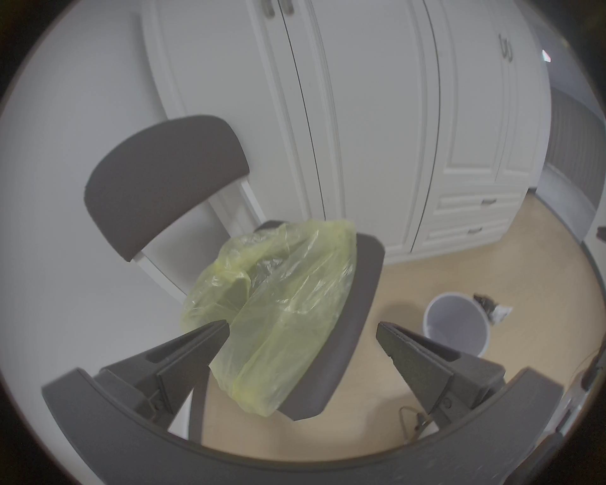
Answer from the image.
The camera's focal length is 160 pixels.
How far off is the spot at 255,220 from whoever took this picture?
21.4 inches
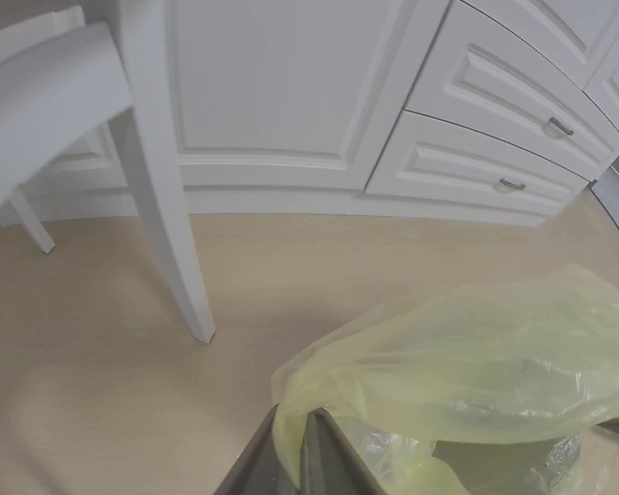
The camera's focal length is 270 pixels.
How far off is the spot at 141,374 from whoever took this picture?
12.4 inches
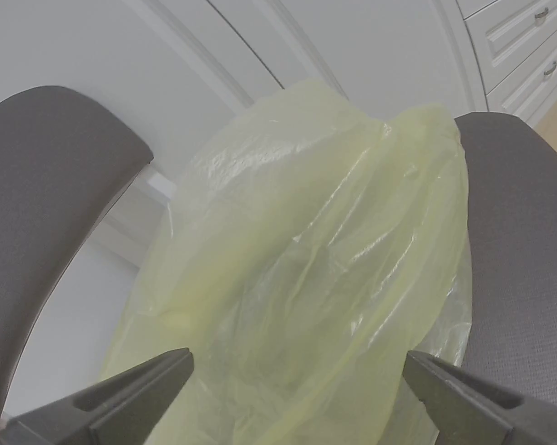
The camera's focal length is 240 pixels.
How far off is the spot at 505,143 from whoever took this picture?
5.1 inches
